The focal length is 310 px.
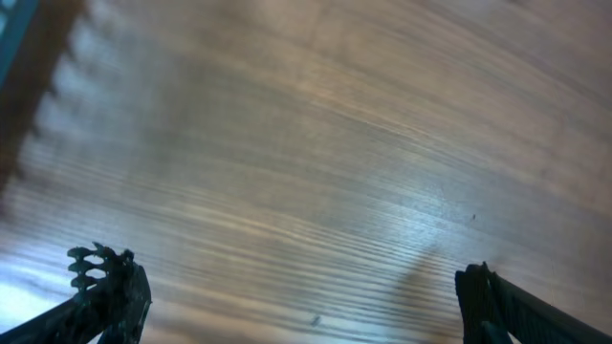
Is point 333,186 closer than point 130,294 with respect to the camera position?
No

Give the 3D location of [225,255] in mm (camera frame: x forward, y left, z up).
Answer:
(312, 82, -83)

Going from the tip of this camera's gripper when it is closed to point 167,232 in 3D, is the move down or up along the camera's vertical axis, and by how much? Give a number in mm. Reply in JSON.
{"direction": "down", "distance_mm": 24}

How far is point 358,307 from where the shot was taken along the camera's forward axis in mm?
357

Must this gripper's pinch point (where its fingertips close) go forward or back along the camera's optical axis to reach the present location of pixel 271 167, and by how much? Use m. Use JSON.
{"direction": "forward", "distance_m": 0.226}

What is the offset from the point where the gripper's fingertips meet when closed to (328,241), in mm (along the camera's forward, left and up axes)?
(248, -25, -42)

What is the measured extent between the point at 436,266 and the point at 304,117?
0.25 m

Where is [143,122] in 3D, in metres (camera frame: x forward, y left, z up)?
(0.287, 0.151, 0.046)

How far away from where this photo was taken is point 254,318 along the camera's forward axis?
32.3cm

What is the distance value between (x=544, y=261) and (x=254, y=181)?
0.43 m

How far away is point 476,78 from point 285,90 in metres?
0.25

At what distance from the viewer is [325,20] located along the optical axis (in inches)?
13.10

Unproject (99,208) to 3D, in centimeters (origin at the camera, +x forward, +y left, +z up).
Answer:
(27.9, 18.8, -3.3)

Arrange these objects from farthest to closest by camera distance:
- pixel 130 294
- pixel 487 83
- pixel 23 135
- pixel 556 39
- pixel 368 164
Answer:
1. pixel 556 39
2. pixel 487 83
3. pixel 368 164
4. pixel 23 135
5. pixel 130 294

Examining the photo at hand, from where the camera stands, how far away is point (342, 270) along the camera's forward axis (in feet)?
1.15

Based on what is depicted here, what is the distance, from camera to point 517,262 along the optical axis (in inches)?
16.73

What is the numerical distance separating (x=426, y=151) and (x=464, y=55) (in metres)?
0.13

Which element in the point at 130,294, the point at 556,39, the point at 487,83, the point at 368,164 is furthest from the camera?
the point at 556,39

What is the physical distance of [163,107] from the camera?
291 millimetres

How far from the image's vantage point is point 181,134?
296 mm

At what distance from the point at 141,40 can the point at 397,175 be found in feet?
0.98

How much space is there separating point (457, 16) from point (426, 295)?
1.144 ft

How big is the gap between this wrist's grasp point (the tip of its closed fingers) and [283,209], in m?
0.23

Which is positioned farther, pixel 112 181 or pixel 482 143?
pixel 482 143

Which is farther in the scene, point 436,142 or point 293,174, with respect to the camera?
point 436,142

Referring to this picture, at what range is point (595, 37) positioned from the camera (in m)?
0.45

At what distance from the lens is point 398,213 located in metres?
0.37
